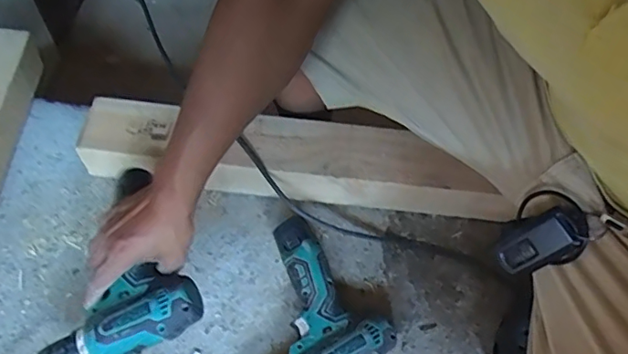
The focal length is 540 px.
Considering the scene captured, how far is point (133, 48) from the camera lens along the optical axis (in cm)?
130.1

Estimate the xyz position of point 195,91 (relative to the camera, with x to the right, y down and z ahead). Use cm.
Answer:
(-10.9, -7.9, 49.6)

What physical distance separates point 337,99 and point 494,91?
0.552 feet

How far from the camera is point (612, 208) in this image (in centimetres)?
40.1

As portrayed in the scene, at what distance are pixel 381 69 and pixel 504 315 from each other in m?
0.358

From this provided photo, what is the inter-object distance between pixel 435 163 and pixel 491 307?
0.198 m

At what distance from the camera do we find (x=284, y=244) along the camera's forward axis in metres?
0.669

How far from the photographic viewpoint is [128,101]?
730 millimetres

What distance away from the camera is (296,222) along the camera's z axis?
0.682 meters

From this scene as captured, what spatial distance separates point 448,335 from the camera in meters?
0.662

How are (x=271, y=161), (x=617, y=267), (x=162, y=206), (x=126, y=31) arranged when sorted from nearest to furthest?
(x=617, y=267) < (x=162, y=206) < (x=271, y=161) < (x=126, y=31)

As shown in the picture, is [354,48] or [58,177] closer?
[354,48]

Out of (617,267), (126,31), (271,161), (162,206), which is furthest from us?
(126,31)

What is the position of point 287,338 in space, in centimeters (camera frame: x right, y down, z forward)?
(-3.3, 19.5, 65.0)

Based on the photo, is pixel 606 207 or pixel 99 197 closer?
pixel 606 207

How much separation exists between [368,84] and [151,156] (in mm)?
309

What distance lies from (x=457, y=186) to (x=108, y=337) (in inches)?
17.27

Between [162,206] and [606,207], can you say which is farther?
[162,206]

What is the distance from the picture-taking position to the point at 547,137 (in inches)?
17.12

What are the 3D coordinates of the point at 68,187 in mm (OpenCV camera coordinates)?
(-342, 15, 748)

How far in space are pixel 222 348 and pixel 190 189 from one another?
224 mm

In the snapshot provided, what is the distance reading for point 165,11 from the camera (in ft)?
4.752

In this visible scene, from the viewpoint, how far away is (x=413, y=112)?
0.547 metres
